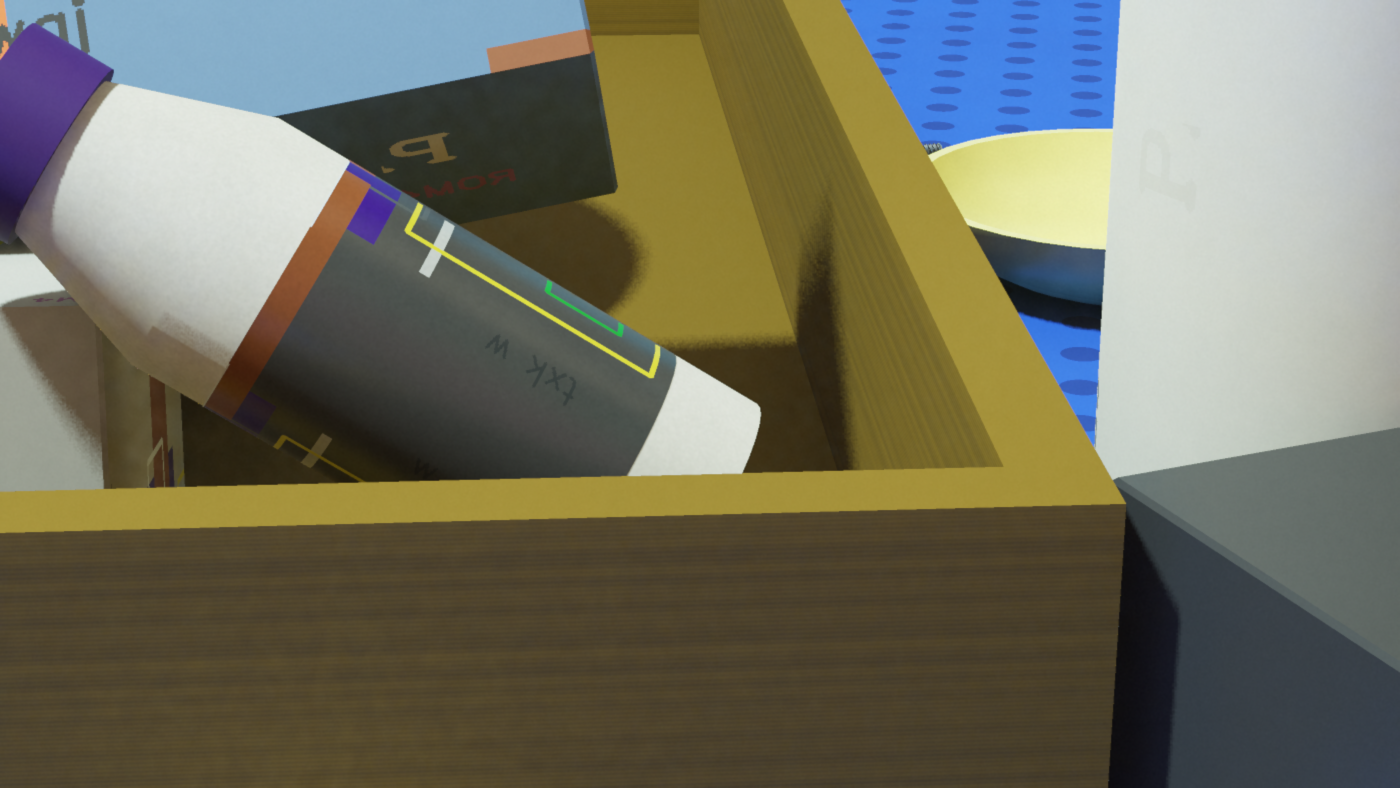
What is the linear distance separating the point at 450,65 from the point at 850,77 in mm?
137

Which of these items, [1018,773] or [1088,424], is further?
[1088,424]

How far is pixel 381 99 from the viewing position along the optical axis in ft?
1.475

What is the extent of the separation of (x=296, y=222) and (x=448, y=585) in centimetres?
6.3

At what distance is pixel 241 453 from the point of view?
555 millimetres

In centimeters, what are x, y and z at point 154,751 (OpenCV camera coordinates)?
(-7.2, 4.7, 35.0)

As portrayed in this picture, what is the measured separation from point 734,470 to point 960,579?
0.166ft

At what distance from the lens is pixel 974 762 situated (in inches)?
14.15

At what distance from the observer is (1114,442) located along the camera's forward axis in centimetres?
42.9

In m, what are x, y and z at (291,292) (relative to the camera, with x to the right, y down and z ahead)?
(-0.058, -0.014, 0.375)

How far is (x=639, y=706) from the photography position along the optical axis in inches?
13.89

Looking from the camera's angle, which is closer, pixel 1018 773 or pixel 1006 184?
pixel 1018 773

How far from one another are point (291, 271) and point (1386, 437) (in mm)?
158

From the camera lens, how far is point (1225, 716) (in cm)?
34.9

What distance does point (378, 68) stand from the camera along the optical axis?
1.474 ft

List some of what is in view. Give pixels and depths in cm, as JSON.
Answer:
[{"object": "bottle", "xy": [330, 296], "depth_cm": 37.6}]

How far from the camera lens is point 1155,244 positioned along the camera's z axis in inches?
16.11
